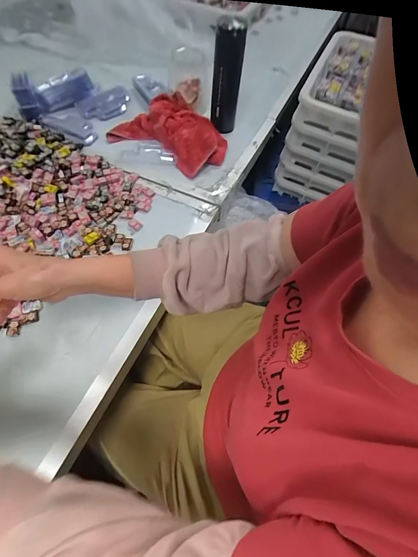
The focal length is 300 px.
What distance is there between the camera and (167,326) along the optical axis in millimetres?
586

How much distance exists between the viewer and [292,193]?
961 mm

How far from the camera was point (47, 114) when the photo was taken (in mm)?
723

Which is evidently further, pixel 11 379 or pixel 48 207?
pixel 48 207

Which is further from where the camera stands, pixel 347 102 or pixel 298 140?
pixel 298 140

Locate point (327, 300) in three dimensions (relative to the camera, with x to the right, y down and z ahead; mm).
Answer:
(100, 18, 256)

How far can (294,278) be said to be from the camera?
31.1cm

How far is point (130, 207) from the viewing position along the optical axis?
2.017 feet

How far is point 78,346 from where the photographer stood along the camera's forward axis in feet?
1.550

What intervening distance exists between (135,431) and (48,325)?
0.731 feet

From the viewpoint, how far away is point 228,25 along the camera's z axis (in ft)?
2.009

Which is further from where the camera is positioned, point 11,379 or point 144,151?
point 144,151

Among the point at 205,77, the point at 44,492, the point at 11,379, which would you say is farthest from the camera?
the point at 205,77

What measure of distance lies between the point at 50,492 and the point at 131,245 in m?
0.405

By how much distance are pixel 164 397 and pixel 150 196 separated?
1.309 ft

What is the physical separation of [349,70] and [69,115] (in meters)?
0.747

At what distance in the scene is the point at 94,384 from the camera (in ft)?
1.448

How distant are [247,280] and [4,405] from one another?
377mm

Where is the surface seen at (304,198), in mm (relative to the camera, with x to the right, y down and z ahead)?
(299, -251, 951)

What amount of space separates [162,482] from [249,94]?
0.995 meters

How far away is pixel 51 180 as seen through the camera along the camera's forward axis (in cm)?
60.9

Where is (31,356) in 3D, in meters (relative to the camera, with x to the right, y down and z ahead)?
(-0.265, 0.117, 0.454)

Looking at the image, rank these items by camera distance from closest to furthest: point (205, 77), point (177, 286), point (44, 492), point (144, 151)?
point (44, 492)
point (177, 286)
point (144, 151)
point (205, 77)
